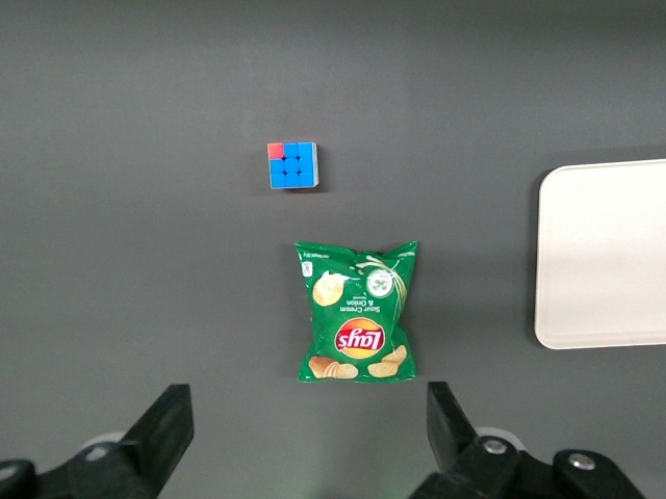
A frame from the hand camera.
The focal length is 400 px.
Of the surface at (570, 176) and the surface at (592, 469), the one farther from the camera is the surface at (570, 176).
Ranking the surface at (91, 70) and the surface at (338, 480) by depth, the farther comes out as the surface at (338, 480).
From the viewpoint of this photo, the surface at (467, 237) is 22.1 in away.
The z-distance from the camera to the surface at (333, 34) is 20.1 in.
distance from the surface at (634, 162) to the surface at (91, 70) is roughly 28.6 in
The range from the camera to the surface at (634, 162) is 21.0 in.
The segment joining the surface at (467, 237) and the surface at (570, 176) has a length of 6.1 in.
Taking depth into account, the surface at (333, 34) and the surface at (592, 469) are 21.1 in apart.
